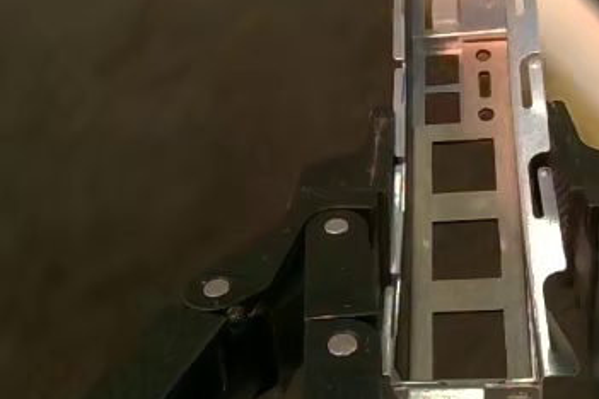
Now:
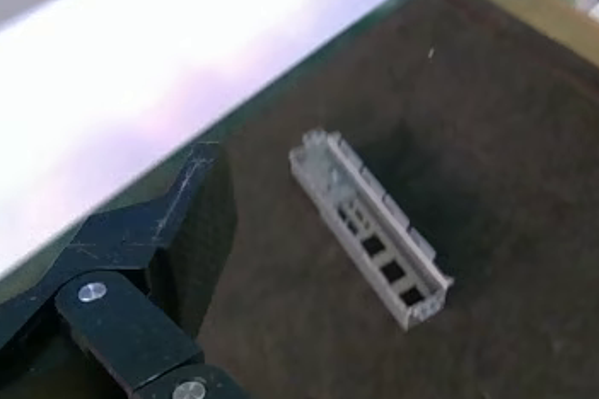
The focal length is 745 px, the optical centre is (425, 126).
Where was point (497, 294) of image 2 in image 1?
hidden
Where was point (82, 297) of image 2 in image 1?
on the gripper
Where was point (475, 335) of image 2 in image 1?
hidden
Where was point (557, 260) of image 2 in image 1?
hidden
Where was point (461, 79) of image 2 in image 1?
out of view
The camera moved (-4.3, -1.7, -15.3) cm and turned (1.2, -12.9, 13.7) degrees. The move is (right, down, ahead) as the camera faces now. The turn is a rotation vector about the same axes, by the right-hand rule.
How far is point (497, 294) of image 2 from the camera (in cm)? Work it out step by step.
Same point in image 1: hidden, so can't triangulate
Depth by eye ≈ 43.3 cm
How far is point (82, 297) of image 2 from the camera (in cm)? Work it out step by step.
Same point in image 1: it moves with the camera, so can't triangulate
Depth by eye ≈ 10.6 cm
